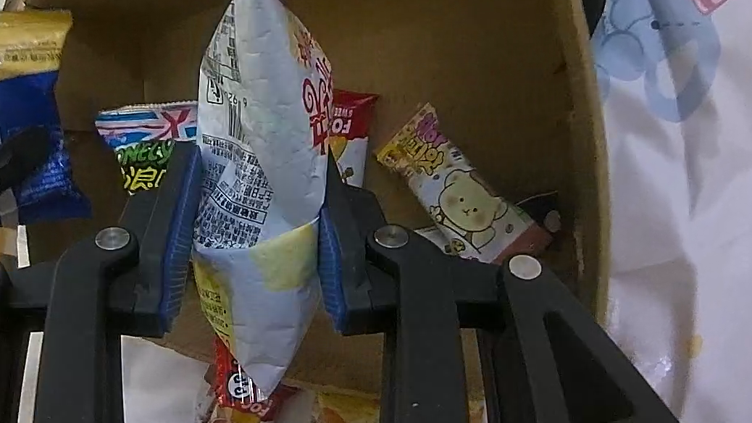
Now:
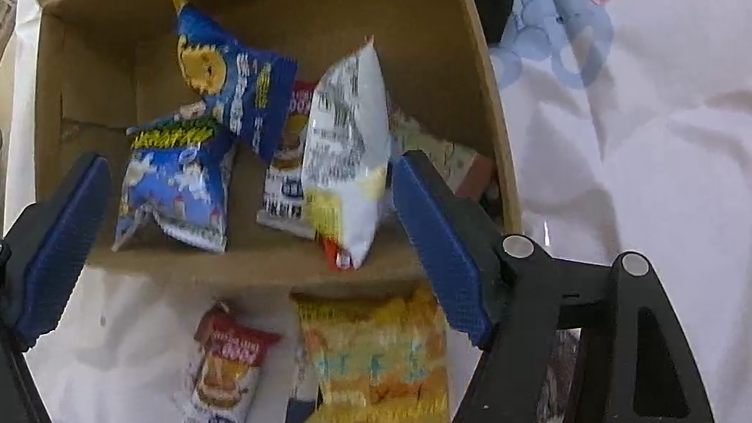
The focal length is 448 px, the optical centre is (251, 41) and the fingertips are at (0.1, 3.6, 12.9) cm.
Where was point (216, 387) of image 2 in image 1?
out of view
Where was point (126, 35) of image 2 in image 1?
[132, 21]
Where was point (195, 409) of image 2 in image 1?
out of view
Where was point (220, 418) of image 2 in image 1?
out of view
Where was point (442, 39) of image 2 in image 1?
[514, 46]
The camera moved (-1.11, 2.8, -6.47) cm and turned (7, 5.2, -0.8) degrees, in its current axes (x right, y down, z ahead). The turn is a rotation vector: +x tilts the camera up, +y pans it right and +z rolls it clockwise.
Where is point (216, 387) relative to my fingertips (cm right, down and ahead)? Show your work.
Same point in image 1: out of view, so can't triangulate
Depth by eye ≈ 20.9 cm
Right of the camera ≈ -2.1 cm
Down from the camera ≈ 20.8 cm
Offset = (right, down, depth) − fingertips = (-2.1, 20.8, 20.9) − (0.1, 3.6, 12.9) = (-2.2, 17.2, 8.0) cm
Between the fingers? no
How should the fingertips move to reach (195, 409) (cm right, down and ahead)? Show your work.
Same point in image 1: out of view, so can't triangulate
Depth by eye ≈ 20.4 cm
Right of the camera ≈ -3.4 cm
Down from the camera ≈ 22.7 cm
Offset = (right, down, depth) − fingertips = (-3.4, 22.7, 20.4) − (0.1, 3.6, 12.9) = (-3.5, 19.1, 7.5) cm
Between the fingers? no
